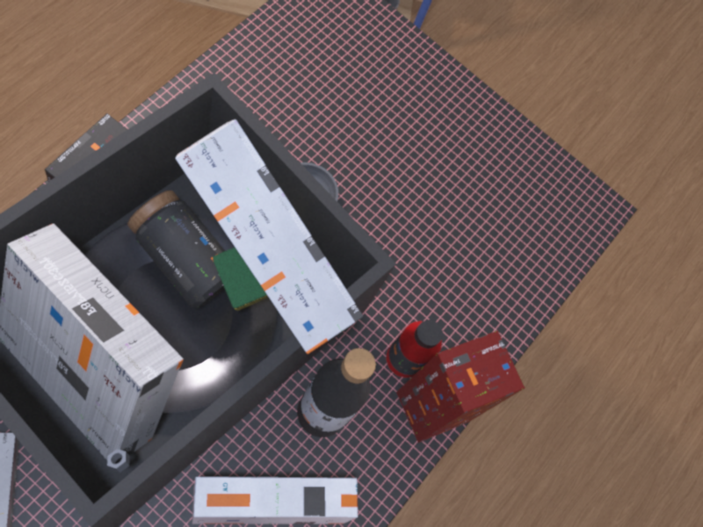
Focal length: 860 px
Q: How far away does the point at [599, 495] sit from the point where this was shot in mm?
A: 1914
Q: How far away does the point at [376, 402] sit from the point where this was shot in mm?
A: 1045
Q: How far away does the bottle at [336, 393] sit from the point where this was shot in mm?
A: 867
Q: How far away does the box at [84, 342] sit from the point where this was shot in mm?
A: 830
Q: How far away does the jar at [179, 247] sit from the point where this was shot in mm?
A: 978
